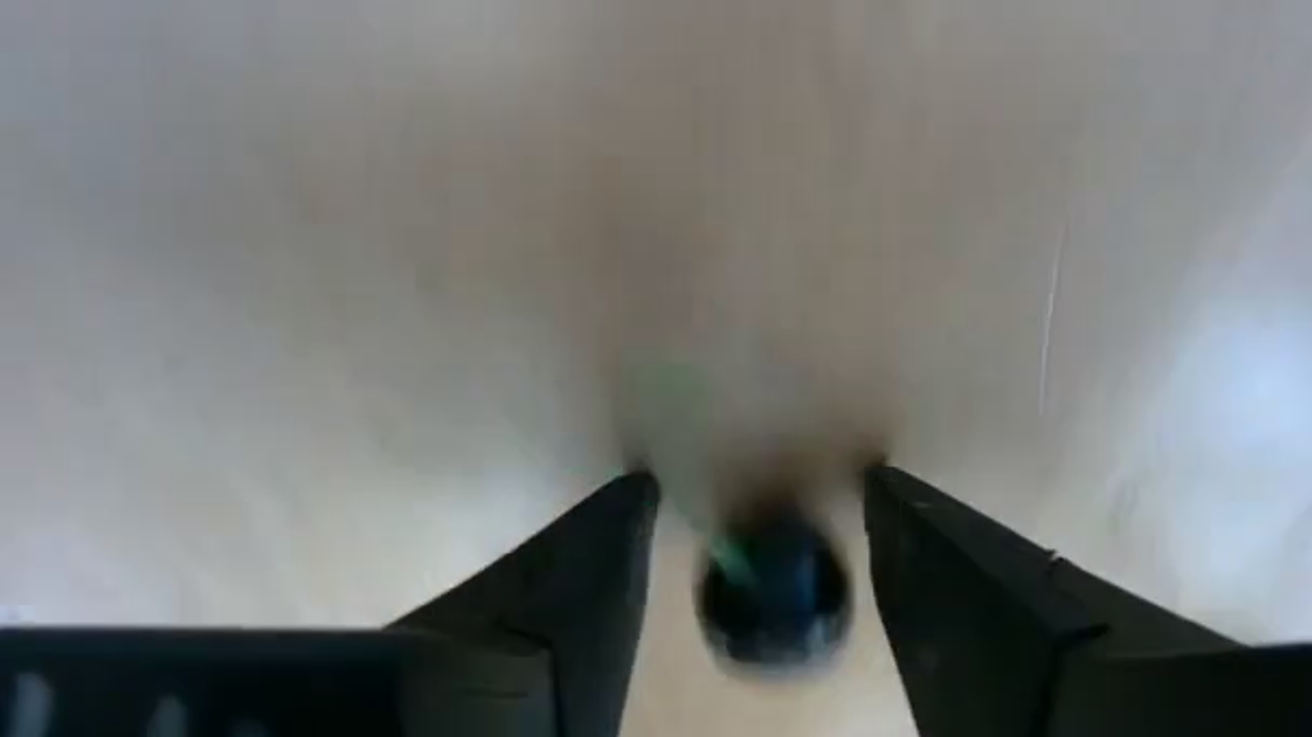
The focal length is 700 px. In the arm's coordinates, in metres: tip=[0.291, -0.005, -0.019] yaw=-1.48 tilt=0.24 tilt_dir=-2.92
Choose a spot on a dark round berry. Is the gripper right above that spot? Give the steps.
Dark round berry: pixel (772, 588)
Where the gripper would land: (759, 482)
Offset right in the image ≈ 0.002 m
Offset up in the image ≈ -0.019 m
Image right, in the arm's axes = (cos(yaw), sin(yaw)) = (cos(-1.48), sin(-1.48)) = (0.091, -0.996)
Image up, in the arm's axes = (-sin(yaw), cos(yaw)) = (0.996, 0.091)
Move = offset right * image right + offset up * image up = 0.002 * (0.091, -0.996) + (-0.019) * (0.996, 0.091) = (-0.019, -0.004) m
Goal = tip + move = (0.291, -0.005) + (-0.019, -0.004) = (0.272, -0.009) m
Distance to move = sqrt((-0.019)^2 + (-0.004)^2) = 0.019 m
Lined up (within 0.02 m)? 0.019 < 0.02, so yes
